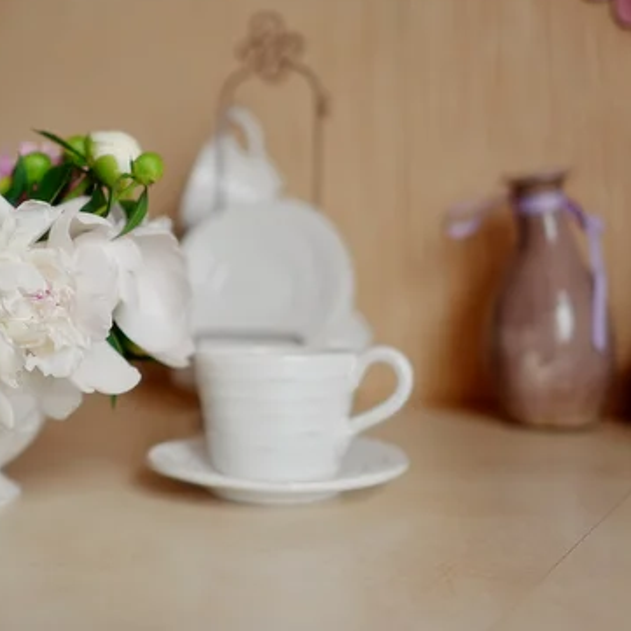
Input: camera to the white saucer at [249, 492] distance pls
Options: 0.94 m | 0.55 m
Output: 0.94 m
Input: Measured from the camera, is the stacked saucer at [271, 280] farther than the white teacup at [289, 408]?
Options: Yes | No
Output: Yes
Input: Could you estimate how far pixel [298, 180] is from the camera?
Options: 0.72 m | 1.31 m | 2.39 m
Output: 1.31 m
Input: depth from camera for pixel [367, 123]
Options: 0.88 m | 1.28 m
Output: 1.28 m
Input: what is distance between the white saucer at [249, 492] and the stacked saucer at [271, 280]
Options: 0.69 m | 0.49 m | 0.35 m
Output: 0.35 m
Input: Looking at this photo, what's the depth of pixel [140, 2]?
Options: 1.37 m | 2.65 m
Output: 1.37 m
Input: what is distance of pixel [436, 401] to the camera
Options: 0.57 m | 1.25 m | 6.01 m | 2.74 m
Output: 1.25 m
